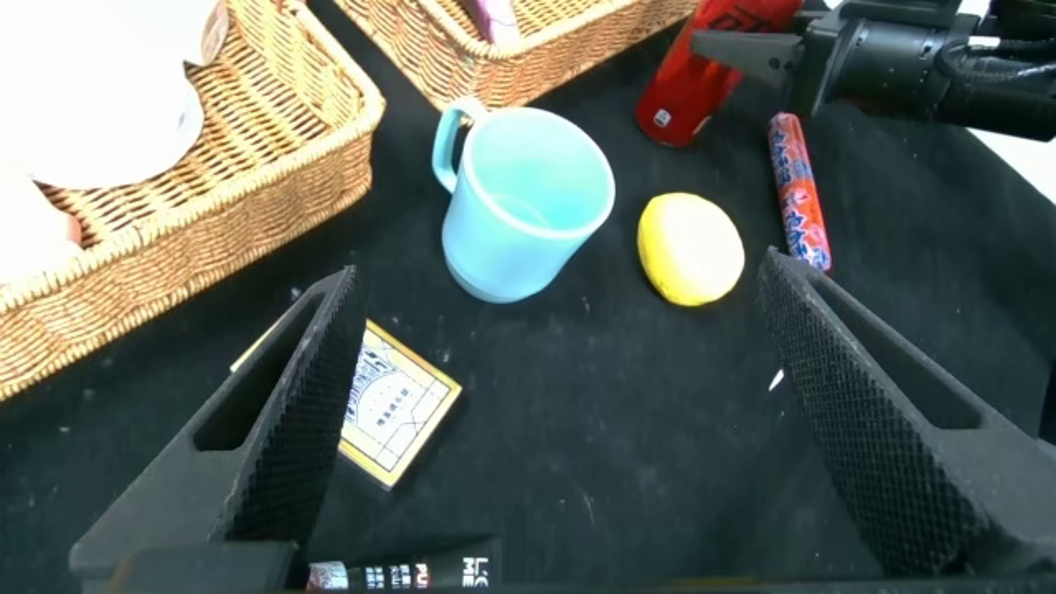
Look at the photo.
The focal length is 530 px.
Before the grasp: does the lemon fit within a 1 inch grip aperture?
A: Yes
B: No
B

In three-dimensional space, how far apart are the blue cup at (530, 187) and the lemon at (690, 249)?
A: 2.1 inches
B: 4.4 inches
B

